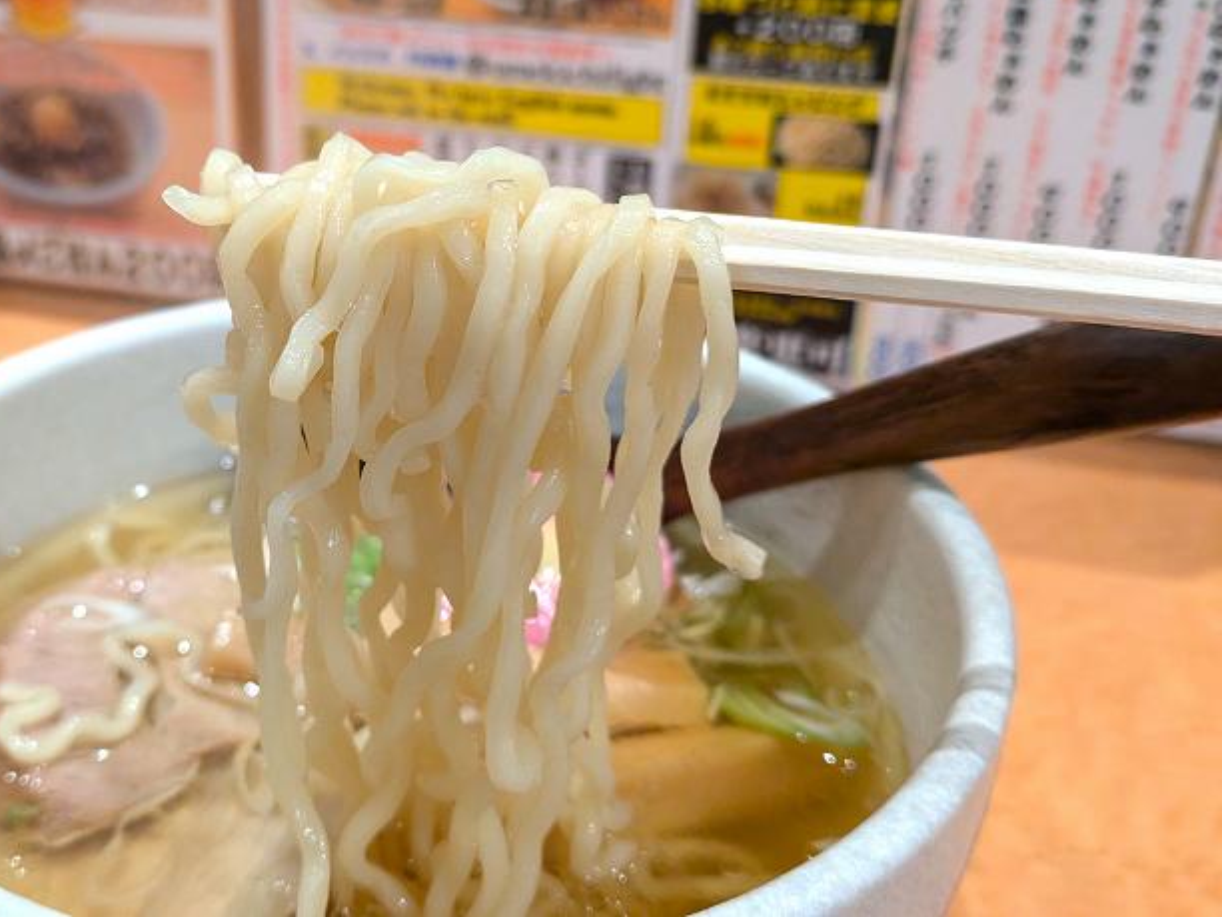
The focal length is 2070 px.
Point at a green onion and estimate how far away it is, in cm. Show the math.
Pixel: (787, 716)
Edges: (711, 696), (871, 736)
Size in pixels = sqrt((871 - 711)^2 + (736 - 696)^2) = 165 px
Real size ≈ 3.1 cm
Distance = focal length * real size / size in pixels = 2070 * 3.1 / 165 = 38.9 cm
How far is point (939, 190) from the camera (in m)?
0.48
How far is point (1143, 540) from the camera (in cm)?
46.3
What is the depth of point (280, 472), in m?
0.32
